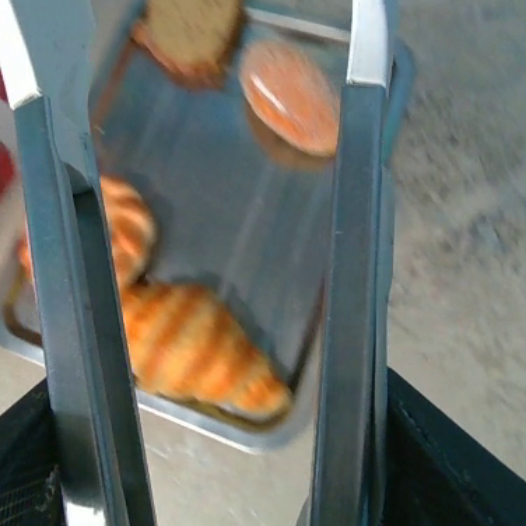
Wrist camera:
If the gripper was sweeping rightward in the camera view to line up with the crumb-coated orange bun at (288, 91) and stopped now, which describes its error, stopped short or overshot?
stopped short
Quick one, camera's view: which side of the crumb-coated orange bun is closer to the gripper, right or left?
left
